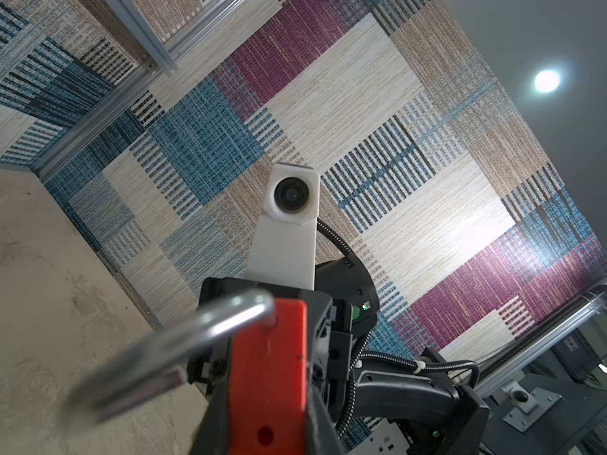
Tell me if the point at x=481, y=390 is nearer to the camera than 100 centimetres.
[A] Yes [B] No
A
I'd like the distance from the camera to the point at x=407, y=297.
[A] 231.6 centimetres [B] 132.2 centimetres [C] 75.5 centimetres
C
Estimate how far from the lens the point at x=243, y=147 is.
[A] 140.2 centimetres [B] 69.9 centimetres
B
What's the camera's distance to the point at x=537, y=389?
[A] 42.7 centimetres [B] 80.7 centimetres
B
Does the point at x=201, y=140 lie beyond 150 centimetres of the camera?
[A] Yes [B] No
B
